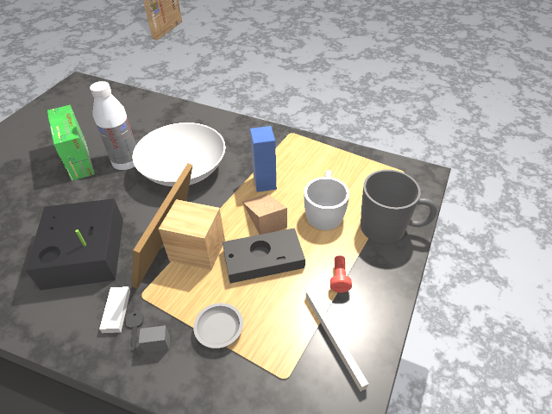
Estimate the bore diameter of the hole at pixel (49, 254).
29 millimetres
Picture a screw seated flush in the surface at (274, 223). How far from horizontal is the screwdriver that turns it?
0 degrees
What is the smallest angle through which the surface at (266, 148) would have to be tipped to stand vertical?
0 degrees
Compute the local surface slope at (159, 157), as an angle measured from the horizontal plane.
37 degrees
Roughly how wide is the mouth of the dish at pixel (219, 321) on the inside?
56 millimetres
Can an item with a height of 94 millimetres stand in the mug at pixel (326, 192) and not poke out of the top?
nope
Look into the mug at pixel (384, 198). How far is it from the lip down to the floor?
78 millimetres
